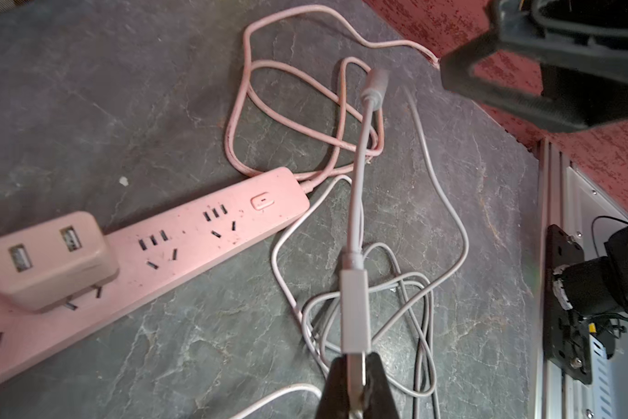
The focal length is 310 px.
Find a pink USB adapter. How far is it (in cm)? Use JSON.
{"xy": [49, 262], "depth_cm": 14.0}
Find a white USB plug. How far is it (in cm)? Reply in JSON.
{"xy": [354, 314], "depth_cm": 8.9}
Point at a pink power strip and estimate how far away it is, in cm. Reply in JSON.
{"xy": [185, 232], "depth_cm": 21.3}
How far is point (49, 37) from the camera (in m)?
0.26
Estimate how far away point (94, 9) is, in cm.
28.5
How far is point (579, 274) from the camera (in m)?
0.39
